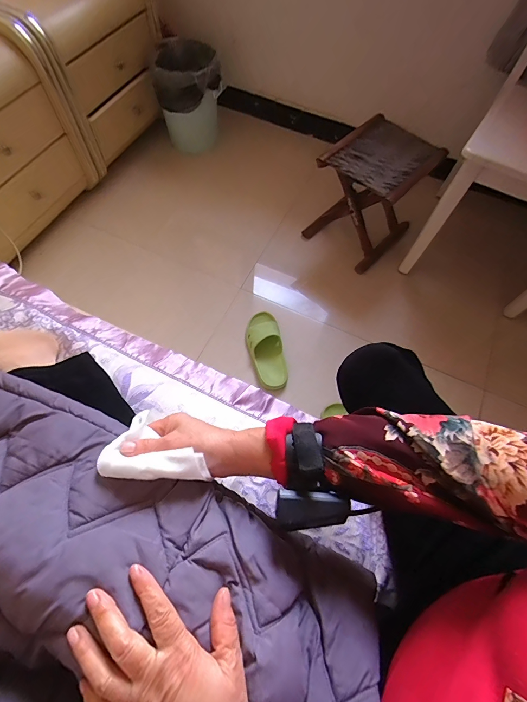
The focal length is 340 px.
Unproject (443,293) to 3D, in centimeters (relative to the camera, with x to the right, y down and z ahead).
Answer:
(62.3, -19.8, 117.4)

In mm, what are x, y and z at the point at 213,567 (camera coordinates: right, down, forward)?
(-45, 195, 304)

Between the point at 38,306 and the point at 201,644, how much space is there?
0.56 metres

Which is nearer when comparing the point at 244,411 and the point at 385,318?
the point at 244,411

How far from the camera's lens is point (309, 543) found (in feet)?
1.25

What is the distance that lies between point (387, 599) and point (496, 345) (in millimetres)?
1072

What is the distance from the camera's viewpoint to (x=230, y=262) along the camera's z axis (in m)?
1.75

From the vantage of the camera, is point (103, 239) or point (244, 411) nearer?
point (244, 411)

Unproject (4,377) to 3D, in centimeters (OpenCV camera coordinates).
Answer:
(-33.4, 3.5, 43.5)

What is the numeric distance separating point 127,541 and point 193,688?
0.383 feet

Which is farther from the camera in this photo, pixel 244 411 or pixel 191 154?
pixel 191 154

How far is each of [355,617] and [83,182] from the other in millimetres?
1358

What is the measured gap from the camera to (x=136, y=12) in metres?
1.02

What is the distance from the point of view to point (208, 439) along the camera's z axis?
13.82 inches

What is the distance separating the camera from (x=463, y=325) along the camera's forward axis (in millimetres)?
1201

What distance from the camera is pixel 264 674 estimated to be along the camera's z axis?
266mm

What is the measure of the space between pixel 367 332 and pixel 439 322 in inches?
10.71

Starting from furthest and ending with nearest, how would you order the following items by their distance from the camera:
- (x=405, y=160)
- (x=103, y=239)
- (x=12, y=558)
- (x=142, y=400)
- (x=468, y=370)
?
1. (x=468, y=370)
2. (x=103, y=239)
3. (x=405, y=160)
4. (x=142, y=400)
5. (x=12, y=558)

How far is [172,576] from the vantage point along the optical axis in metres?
0.29

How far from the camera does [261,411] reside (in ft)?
1.82

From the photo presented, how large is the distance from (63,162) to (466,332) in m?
1.45

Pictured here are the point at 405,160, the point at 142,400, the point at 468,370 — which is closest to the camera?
the point at 142,400

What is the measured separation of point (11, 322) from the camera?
0.56m
